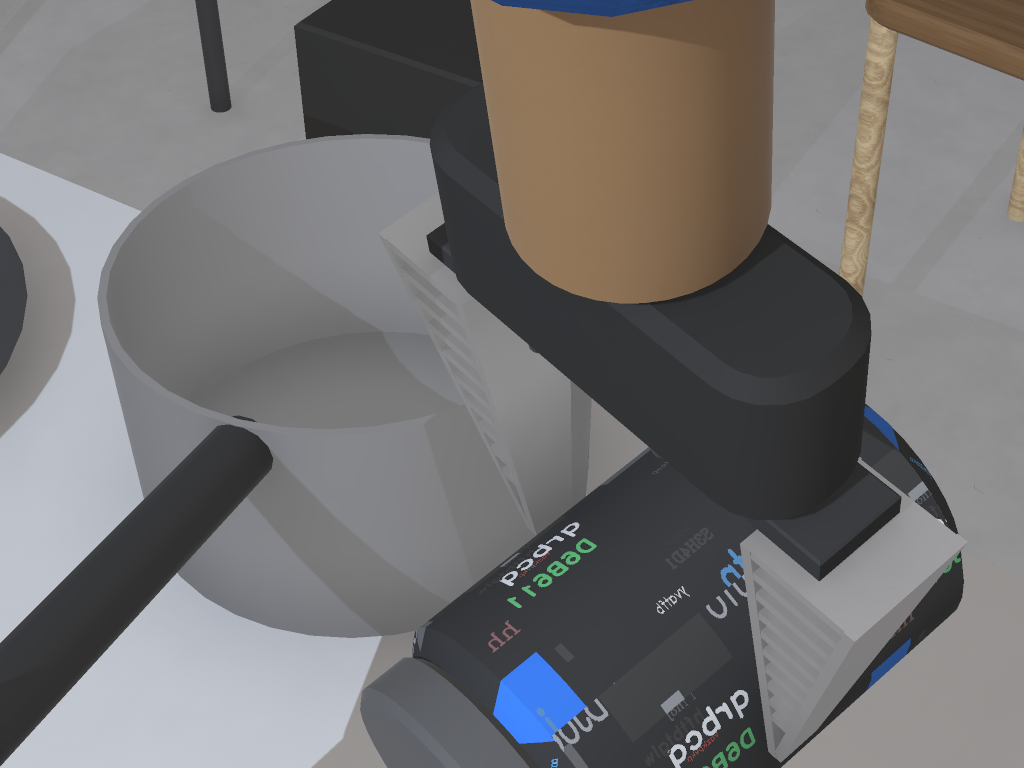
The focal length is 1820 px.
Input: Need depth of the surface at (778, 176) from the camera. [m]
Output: roughly 2.30 m
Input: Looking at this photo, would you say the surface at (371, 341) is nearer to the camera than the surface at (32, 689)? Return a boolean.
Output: false
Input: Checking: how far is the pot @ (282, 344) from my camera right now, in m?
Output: roughly 0.73 m
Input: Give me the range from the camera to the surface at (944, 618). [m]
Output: roughly 0.43 m
